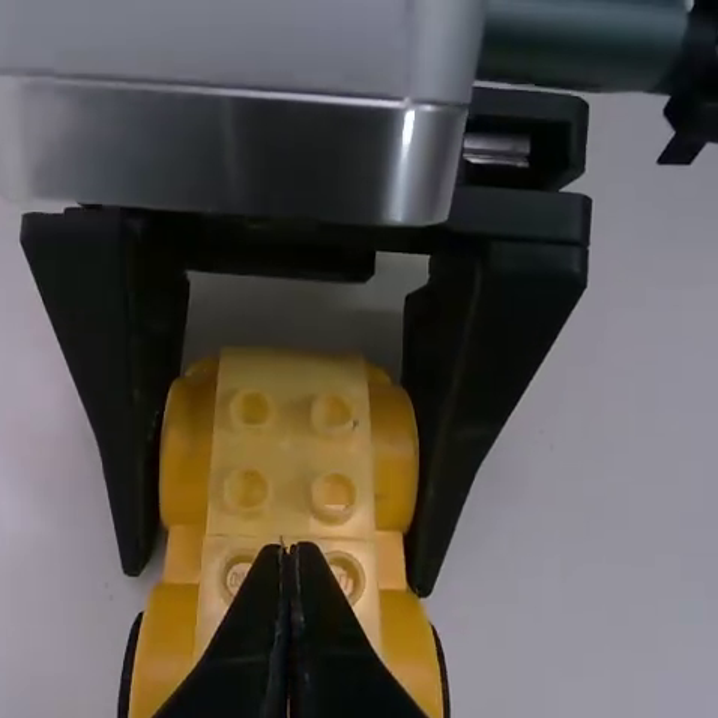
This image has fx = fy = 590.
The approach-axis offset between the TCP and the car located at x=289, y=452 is 2.6 cm.
